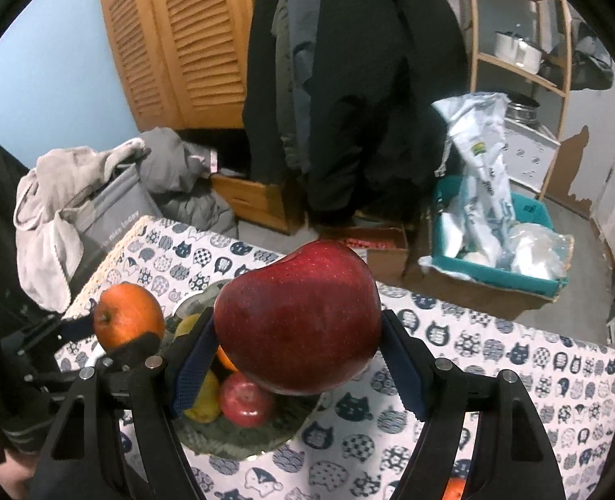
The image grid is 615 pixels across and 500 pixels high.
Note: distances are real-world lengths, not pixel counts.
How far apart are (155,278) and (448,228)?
2.001 feet

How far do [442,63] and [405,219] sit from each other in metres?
0.493

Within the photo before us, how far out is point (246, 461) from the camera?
21.9 centimetres

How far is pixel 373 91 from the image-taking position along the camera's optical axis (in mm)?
370

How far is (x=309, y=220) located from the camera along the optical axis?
944 millimetres

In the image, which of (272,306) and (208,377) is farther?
(208,377)

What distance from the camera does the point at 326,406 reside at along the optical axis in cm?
25.4

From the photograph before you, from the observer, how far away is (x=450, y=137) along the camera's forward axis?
34.4cm

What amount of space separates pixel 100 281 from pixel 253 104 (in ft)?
1.722

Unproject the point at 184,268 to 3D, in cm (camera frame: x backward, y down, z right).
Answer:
(-42.1, 3.4, -22.4)

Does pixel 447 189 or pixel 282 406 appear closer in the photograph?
pixel 282 406

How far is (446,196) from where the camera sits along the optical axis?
530mm

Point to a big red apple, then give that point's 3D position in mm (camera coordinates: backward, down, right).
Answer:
[299, 321], at (-82, 24, -3)

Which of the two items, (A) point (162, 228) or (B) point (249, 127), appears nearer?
(A) point (162, 228)

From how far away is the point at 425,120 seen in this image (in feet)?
1.329

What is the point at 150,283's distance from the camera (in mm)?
410

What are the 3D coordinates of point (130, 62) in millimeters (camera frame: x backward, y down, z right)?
(-586, -737, -686)

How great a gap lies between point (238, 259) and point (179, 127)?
0.686 metres
